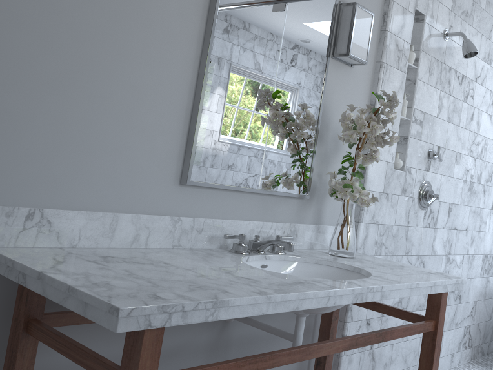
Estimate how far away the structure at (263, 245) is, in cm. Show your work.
Edges: (224, 238), (291, 238)
Real size ≈ 26.0 cm
Size in pixels = 291 - 224 = 67 px
Focal length ≈ 570 px
Distance from the camera = focal length · real size / size in pixels = 570 · 26.0 / 67 = 221.2 cm
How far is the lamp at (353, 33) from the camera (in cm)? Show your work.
Edges: (357, 3), (349, 64)
Real size ≈ 28.5 cm
Size in pixels = √((357 - 349)² + (64 - 3)²) = 62 px
Distance from the camera = focal length · real size / size in pixels = 570 · 28.5 / 62 = 262.0 cm
